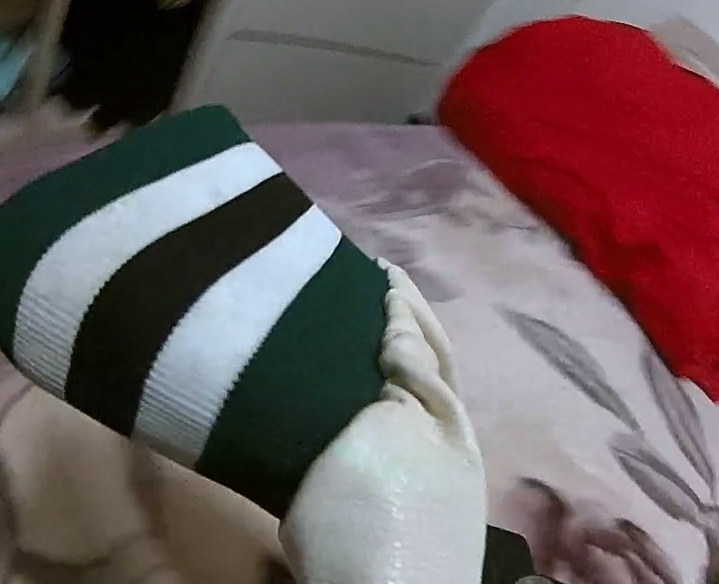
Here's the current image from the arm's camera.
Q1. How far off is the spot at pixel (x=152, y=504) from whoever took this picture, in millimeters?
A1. Approximately 249 mm.

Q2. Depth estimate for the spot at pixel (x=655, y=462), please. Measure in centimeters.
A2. 51.8 cm or so.

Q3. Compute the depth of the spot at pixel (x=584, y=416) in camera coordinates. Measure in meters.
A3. It's roughly 0.506 m from the lens.

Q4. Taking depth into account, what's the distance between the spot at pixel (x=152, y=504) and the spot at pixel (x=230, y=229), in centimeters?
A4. Around 22.8 cm.

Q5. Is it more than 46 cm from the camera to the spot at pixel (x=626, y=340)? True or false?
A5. true

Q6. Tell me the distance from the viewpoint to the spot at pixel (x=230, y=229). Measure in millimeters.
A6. Looks like 80 mm.

